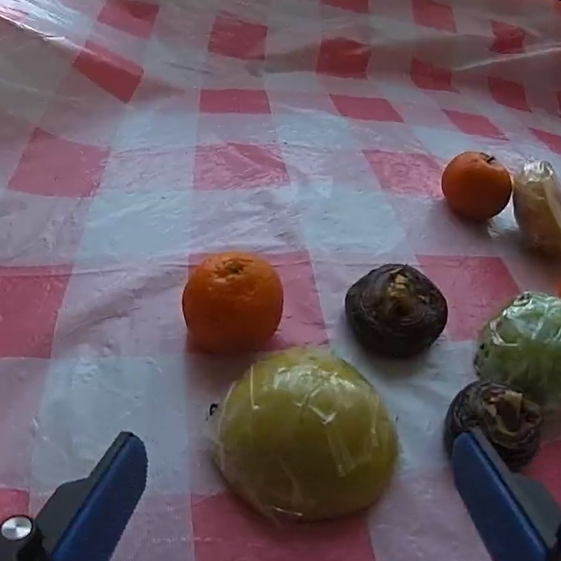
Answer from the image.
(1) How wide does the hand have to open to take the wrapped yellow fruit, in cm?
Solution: 5.8
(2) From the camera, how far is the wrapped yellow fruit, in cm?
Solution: 12.3
